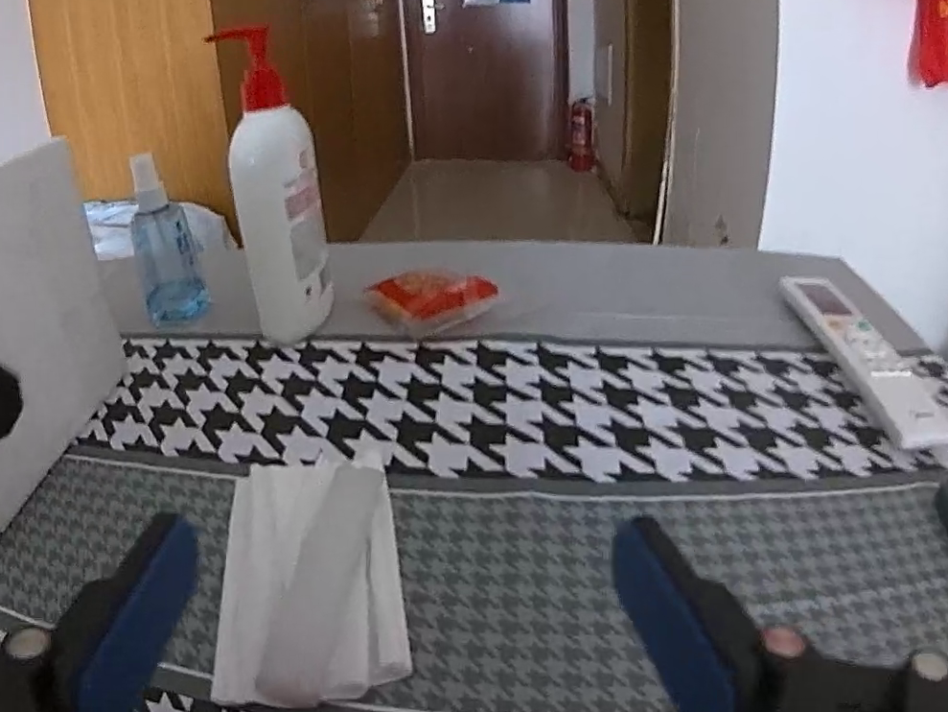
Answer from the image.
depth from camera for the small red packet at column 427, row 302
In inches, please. 14.3 inches
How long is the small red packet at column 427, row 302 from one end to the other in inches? 3.1 inches
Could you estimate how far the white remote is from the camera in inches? 9.6 inches
